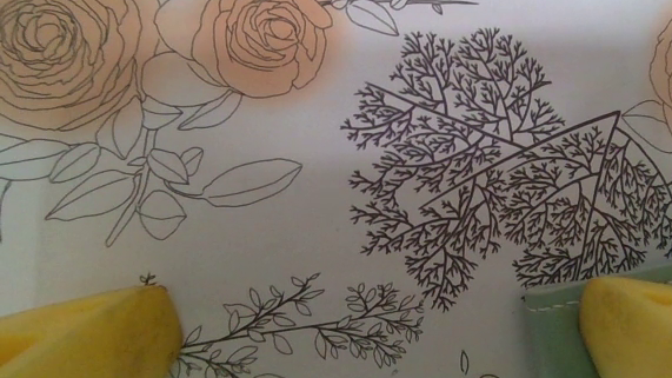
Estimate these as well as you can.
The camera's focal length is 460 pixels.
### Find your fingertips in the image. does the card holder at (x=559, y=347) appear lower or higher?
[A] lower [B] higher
A

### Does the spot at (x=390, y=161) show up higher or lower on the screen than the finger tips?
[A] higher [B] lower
A

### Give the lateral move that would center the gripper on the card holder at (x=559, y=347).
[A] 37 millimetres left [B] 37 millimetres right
B

